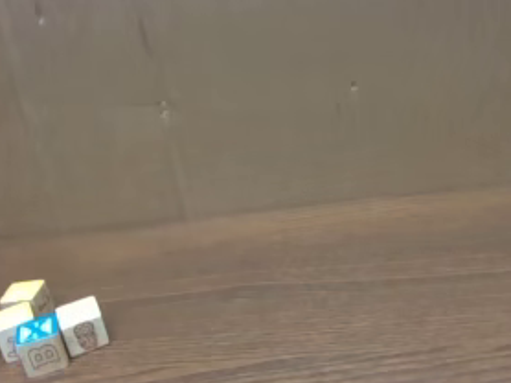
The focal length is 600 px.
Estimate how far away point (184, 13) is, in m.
0.567
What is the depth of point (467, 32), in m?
0.553
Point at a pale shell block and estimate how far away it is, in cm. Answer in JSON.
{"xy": [79, 317], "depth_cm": 44.7}
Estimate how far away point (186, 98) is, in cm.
60.2
